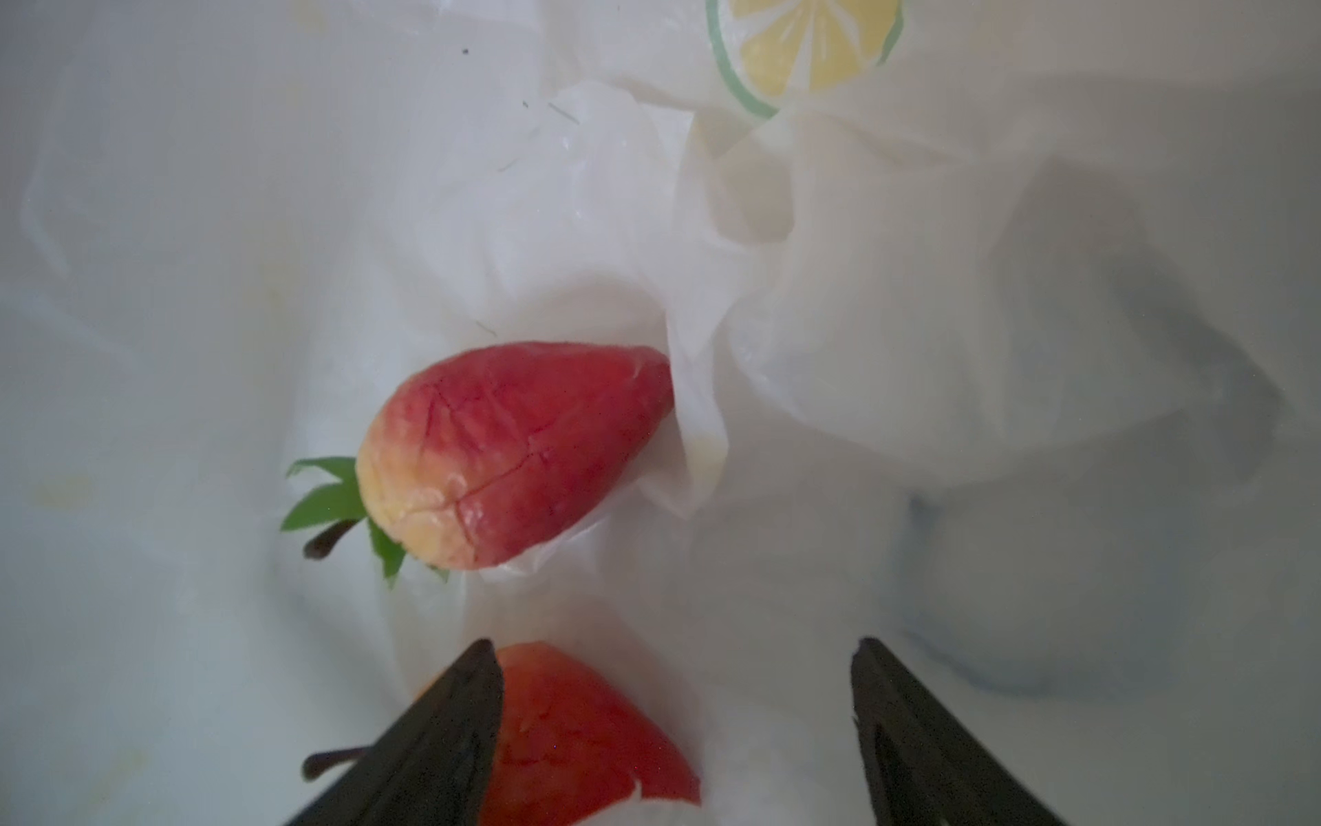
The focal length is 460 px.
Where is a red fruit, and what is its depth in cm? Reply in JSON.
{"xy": [502, 442], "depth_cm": 9.6}
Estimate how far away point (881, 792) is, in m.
0.08
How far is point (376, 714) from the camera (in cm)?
13.9
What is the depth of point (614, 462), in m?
0.12
